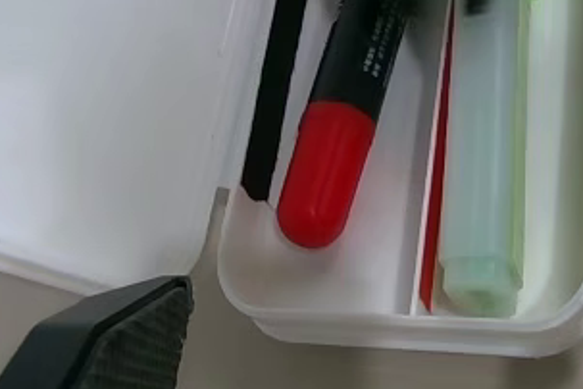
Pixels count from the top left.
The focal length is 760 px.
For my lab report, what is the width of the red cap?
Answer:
0.015 m
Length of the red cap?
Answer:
0.031 m
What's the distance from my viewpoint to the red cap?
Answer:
0.159 m
